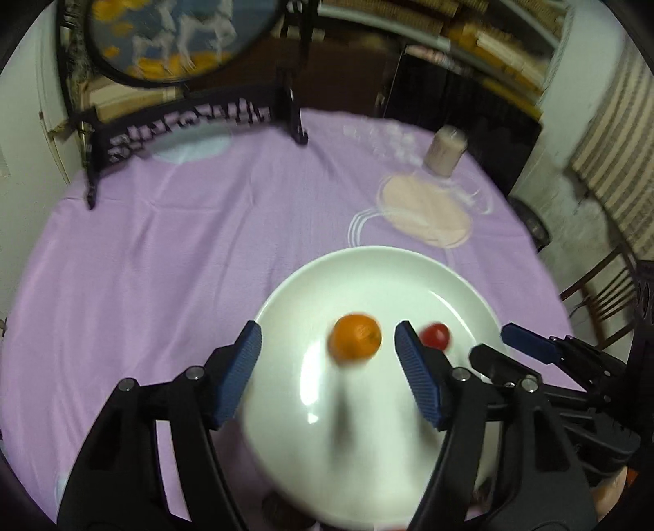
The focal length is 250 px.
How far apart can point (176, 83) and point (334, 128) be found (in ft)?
1.052

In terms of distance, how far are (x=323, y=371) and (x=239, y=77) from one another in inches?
42.89

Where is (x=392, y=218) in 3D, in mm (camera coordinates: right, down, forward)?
(89, -56, 330)

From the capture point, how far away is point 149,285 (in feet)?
0.663

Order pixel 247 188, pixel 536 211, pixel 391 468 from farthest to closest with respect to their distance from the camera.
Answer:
pixel 536 211 → pixel 247 188 → pixel 391 468

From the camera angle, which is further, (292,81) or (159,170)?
(292,81)

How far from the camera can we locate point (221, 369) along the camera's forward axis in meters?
0.081

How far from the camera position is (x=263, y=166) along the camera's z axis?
0.348 m

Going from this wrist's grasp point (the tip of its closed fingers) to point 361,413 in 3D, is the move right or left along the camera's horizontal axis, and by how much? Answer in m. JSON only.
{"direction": "right", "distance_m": 0.028}

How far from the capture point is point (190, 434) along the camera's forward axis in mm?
49

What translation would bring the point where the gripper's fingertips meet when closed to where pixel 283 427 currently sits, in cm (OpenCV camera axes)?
(-3.2, 9.0, 2.5)

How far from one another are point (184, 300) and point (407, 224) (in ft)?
0.934

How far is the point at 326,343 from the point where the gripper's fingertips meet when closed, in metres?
0.084

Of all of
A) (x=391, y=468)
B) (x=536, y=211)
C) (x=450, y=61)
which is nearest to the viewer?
(x=391, y=468)

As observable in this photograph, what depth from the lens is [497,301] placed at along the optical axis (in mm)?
276

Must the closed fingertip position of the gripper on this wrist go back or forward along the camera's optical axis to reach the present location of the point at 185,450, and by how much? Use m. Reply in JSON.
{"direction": "back", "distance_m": 0.088}

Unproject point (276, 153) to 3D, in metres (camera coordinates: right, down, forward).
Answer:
(-0.082, -0.172, 0.378)

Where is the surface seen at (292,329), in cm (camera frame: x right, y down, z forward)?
(-2.8, 5.7, 19.9)

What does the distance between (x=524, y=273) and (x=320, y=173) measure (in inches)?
14.58

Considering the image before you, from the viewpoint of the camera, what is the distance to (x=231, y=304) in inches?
8.40

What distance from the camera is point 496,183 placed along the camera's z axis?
47.88 inches

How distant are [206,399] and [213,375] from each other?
0.038 feet

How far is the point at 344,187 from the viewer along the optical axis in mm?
352

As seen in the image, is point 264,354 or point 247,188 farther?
point 247,188

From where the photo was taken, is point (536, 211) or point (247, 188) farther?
point (536, 211)

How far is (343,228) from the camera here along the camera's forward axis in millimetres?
301

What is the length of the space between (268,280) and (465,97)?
2.273 m
